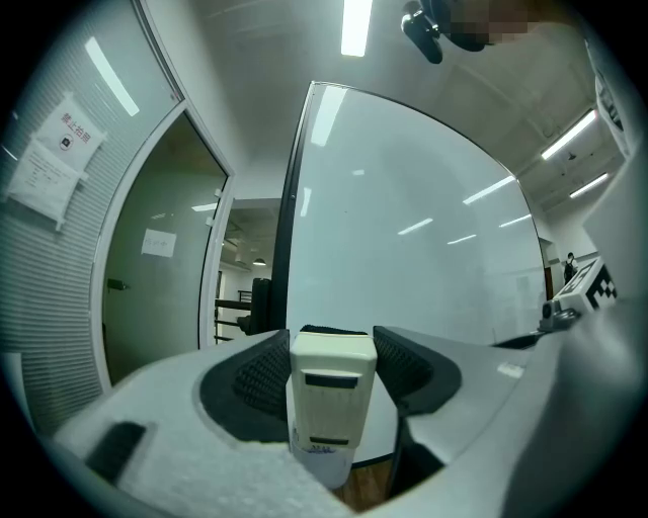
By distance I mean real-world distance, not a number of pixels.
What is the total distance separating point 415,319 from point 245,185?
6.837ft

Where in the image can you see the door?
(152, 293)

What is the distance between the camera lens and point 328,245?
19.7cm

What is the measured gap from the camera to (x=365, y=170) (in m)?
0.235

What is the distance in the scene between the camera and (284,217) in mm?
194

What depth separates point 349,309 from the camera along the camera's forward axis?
0.604 ft

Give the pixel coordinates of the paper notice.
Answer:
[50,158]

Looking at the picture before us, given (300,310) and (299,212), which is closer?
(300,310)

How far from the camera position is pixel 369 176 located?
0.766ft

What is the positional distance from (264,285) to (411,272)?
0.201m

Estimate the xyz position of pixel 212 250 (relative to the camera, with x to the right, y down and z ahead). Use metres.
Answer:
(-1.144, -0.078, 1.320)

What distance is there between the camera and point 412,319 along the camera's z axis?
0.637 ft

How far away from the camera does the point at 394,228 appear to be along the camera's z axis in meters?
0.219

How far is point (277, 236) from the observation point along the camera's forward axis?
0.187 meters

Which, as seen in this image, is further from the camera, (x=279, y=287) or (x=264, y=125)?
(x=264, y=125)

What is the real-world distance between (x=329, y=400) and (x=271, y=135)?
2.594 meters

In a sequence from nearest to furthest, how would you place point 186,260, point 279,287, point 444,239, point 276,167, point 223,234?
point 279,287 < point 444,239 < point 186,260 < point 223,234 < point 276,167

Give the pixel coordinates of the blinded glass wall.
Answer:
(39, 304)

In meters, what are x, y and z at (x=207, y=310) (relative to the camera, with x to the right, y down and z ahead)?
(-1.125, 0.491, 1.184)

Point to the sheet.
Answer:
(159,241)

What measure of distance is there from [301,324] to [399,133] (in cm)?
44.6

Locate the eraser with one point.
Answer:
[332, 373]
